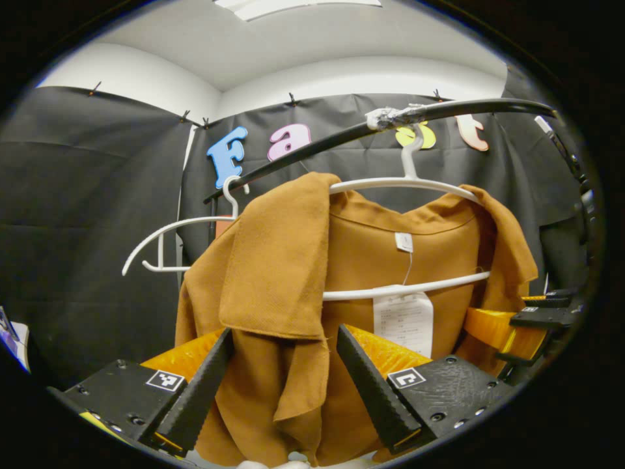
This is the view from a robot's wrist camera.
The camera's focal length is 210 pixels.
- camera distance difference the point at (138,124) vs the white paper tag at (403,322): 45.9 cm
- viewer distance to the brown jacket at (365,261): 15.6 cm
- the point at (259,296) z distance from camera: 10.6 cm
- the point at (408,108) camera distance: 15.0 cm
- the point at (403,279) camera depth: 15.5 cm
- Euclidean distance the white paper tag at (403,322) to the brown jacket at (365,261): 6.9 cm
- the point at (251,114) to the point at (403,279) dist: 117.0 cm
- spatial distance the point at (259,296) to the point at (408,108): 21.9 cm
